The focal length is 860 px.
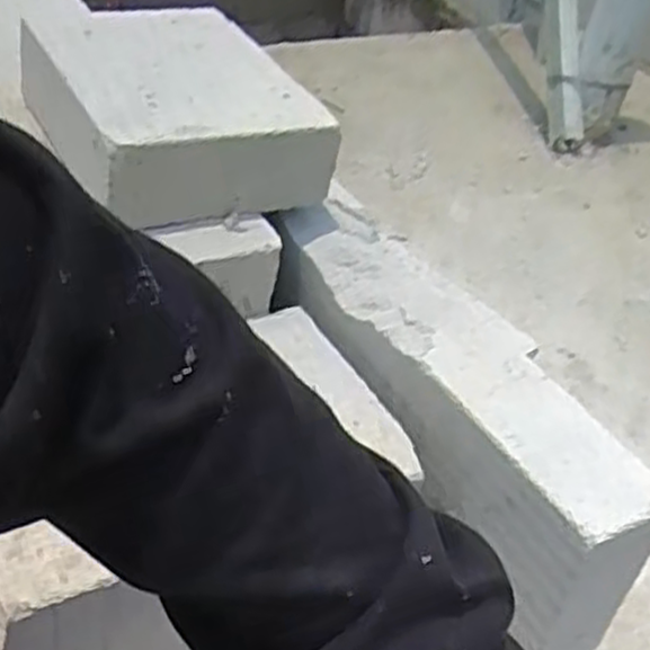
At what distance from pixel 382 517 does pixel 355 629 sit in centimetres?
3.5

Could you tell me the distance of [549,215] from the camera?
123.4cm

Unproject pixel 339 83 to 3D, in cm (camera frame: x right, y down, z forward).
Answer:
(1.8, -38.1, 140.9)

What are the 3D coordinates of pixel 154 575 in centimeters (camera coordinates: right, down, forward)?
(-5.0, 7.3, 24.5)

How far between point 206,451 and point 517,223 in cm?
104.5

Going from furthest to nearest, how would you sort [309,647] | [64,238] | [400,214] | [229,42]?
[400,214] → [229,42] → [309,647] → [64,238]

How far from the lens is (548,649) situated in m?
0.623

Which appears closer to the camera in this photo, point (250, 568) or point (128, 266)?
point (128, 266)

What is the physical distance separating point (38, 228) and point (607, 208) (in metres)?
1.174

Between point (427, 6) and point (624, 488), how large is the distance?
5.306 ft

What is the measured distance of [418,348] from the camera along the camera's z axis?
0.655 metres

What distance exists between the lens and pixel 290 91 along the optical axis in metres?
0.717

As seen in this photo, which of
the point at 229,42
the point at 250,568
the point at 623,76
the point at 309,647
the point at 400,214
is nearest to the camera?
the point at 250,568

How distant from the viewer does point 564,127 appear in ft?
4.424

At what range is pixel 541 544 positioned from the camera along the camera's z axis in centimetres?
57.5

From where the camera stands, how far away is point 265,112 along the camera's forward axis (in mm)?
663

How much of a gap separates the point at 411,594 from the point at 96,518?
0.104 meters

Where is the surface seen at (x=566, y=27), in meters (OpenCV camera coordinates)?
(0.344, -0.431, 1.344)

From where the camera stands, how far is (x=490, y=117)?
54.35 inches

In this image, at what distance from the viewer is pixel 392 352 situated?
0.662 meters

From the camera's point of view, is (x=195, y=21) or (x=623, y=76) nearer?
(x=195, y=21)

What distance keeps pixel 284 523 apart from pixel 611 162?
1.251 m

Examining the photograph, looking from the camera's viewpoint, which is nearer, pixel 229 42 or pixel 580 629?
pixel 580 629
